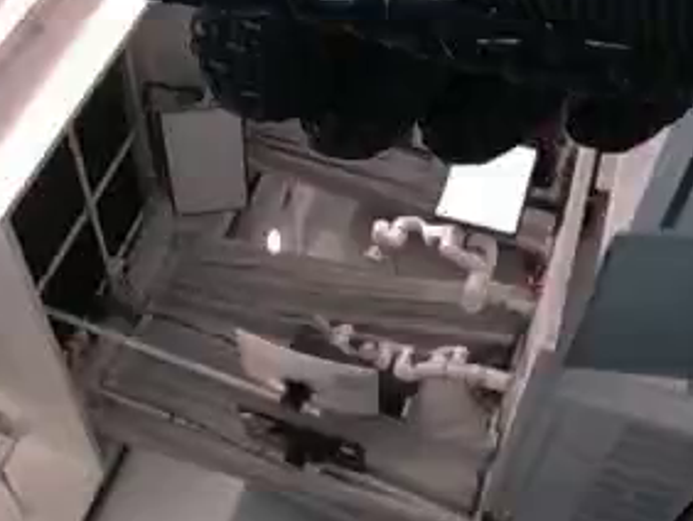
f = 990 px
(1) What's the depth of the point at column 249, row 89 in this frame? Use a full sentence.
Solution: The point at column 249, row 89 appears at a camera distance of 11.5 centimetres.
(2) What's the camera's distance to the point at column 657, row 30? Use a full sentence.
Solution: The point at column 657, row 30 sits 6.4 centimetres from the camera.
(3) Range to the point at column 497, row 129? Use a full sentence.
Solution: By my estimate, the point at column 497, row 129 is 13.2 centimetres from the camera.
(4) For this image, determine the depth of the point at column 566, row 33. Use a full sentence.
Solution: The estimated depth of the point at column 566, row 33 from the camera is 6.8 centimetres.
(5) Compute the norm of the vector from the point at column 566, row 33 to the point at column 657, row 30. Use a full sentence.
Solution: The distance separating the point at column 566, row 33 and the point at column 657, row 30 is roughly 0.6 centimetres.
